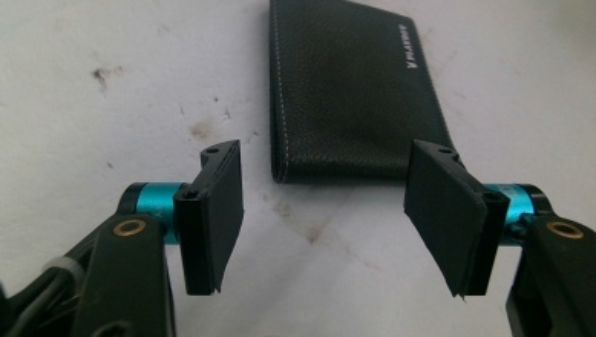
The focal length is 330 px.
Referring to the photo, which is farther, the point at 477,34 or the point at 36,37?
the point at 477,34

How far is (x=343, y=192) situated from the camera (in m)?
0.162

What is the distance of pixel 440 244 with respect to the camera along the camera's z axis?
90 millimetres

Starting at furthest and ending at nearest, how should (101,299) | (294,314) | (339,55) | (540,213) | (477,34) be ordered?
1. (477,34)
2. (339,55)
3. (294,314)
4. (540,213)
5. (101,299)

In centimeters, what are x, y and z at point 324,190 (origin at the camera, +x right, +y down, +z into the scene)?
(1.2, 1.0, 15.9)

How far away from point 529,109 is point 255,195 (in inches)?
8.14

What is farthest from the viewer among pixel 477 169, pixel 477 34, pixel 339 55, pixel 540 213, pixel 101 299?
pixel 477 34

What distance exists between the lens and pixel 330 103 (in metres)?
0.157

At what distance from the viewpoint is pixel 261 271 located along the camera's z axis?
0.137 metres

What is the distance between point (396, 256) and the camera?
0.158 m

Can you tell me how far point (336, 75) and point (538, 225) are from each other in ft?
0.379

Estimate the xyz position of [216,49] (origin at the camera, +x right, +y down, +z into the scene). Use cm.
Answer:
(-4.2, -6.1, 17.0)

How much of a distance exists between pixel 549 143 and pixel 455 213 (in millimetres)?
196

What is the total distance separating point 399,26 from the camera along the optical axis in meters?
0.199

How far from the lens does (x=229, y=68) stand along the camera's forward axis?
168 millimetres

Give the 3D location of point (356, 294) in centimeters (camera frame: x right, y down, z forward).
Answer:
(2.5, 5.5, 14.5)

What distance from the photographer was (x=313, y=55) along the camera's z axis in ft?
0.543

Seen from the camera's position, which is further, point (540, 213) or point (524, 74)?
point (524, 74)

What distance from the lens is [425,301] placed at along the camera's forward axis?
0.154m

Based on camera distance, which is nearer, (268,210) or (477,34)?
(268,210)

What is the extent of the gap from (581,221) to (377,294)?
15.4cm

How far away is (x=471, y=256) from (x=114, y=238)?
7.8cm

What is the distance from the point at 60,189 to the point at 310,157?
3.85 inches
